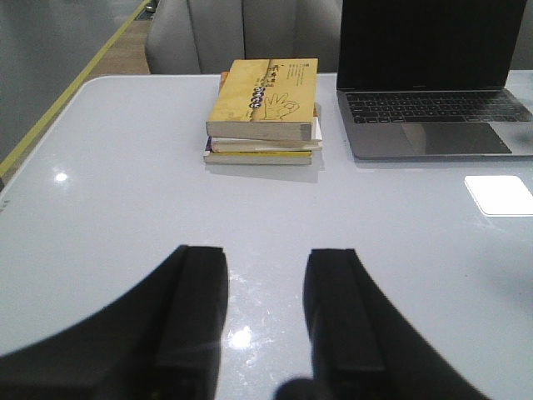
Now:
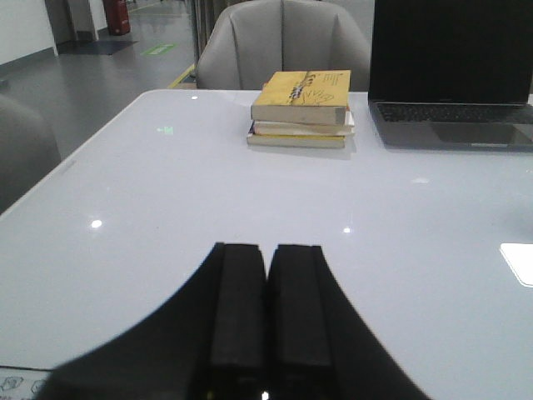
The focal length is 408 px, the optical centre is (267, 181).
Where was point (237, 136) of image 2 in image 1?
[194, 150]
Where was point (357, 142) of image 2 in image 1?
[325, 154]
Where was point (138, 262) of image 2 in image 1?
hidden
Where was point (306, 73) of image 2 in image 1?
[269, 63]
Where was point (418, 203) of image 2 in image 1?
[389, 246]
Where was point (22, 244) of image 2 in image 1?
out of view
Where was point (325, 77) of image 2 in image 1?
[289, 71]
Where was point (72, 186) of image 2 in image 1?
[4, 240]
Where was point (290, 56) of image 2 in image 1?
[251, 19]
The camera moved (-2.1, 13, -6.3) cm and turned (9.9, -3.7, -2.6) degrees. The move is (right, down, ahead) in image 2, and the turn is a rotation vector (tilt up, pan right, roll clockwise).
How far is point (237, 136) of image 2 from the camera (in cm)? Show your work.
In image 1: (194, 150)
Lens distortion: small
Corrected for the turn = (194, 150) rotated by (-9.9, 3.7, 2.6) degrees = (221, 218)
Shift in y = 218 - 136 = 82 px
Pixels from centre = 218 - 181 = 37 px
Depth = (focal length * move down - pixels from centre * move ahead) / shift = (408 * 13 - 37 * (-6.3)) / 82 = (5304 - (-233.1)) / 82 = 5537.1 / 82 = 67.5 cm
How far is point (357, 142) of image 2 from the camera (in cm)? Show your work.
In image 1: (325, 154)
Lens distortion: small
Corrected for the turn = (325, 154) rotated by (-9.9, 3.7, 2.6) degrees = (352, 228)
Shift in y = 228 - 142 = 86 px
Pixels from centre = 228 - 181 = 47 px
Depth = (focal length * move down - pixels from centre * move ahead) / shift = (408 * 13 - 47 * (-6.3)) / 86 = (5304 - (-296.1)) / 86 = 5600.1 / 86 = 65.1 cm
